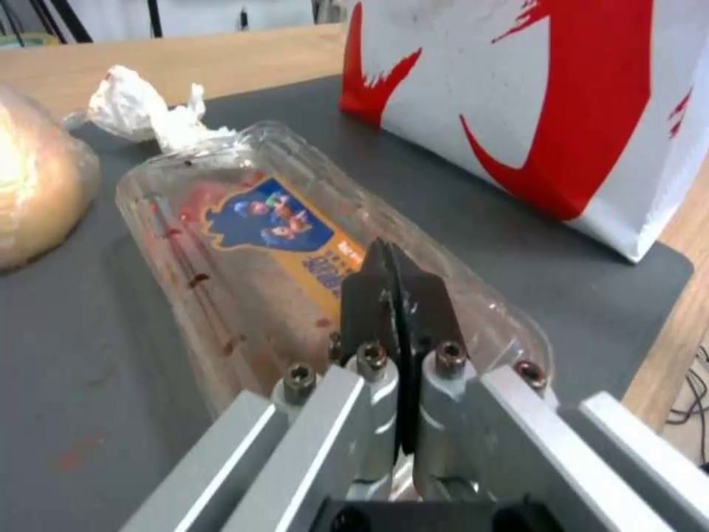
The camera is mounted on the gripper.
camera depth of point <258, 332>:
16.8 centimetres.
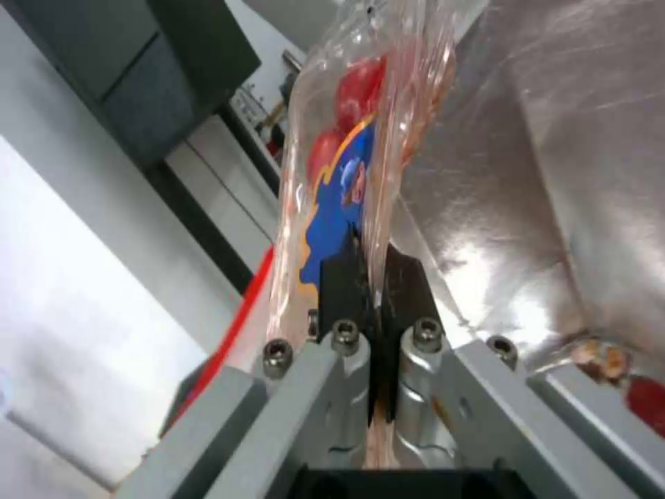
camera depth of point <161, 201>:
86.4 centimetres.
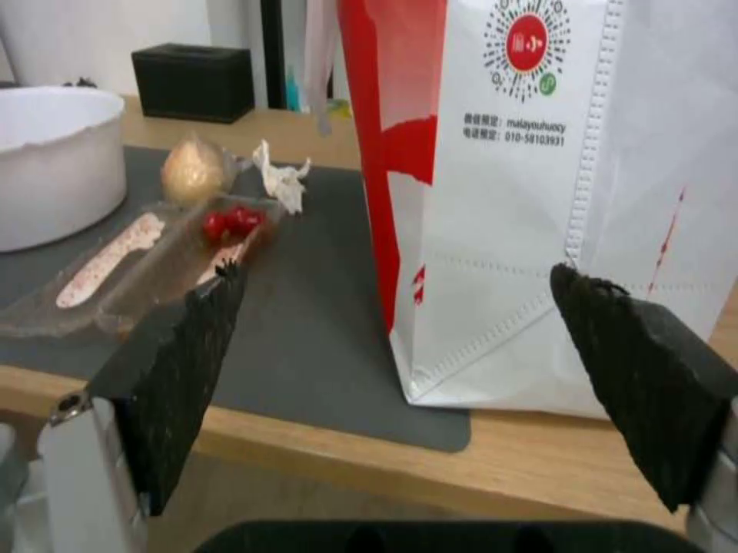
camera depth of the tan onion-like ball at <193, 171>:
47.3 centimetres.
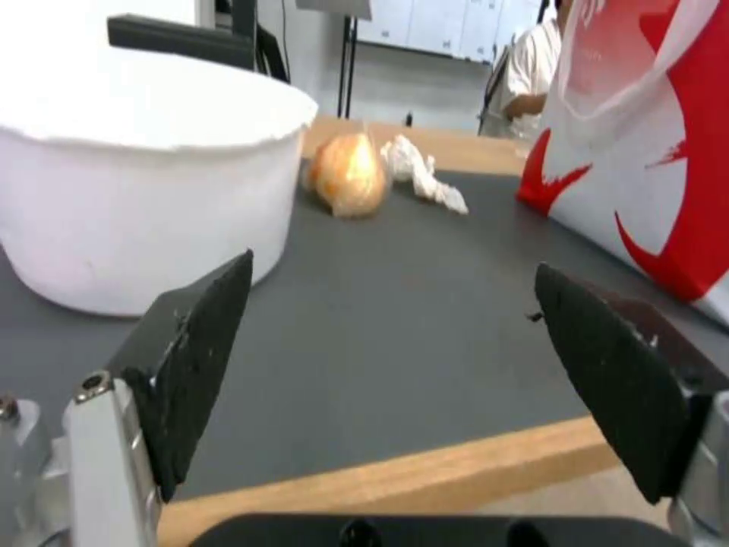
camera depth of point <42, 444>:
7.2 centimetres.
